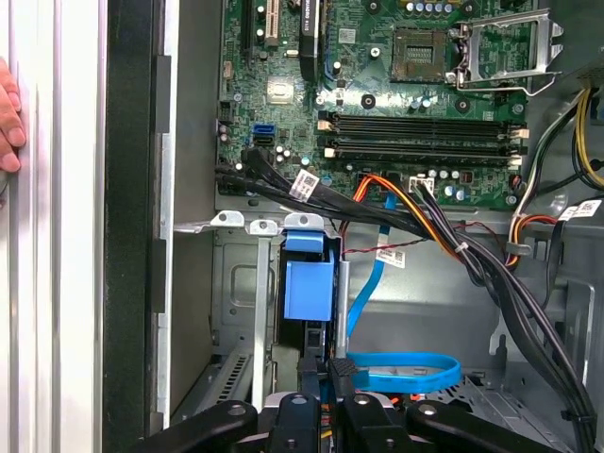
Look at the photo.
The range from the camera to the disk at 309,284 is 16.8 centimeters.
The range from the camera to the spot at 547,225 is 25.7 centimeters.
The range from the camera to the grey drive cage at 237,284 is 32.3 centimeters.
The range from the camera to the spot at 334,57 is 30.0 centimeters.
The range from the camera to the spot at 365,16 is 29.8 centimeters.
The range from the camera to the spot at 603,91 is 29.2 centimeters.
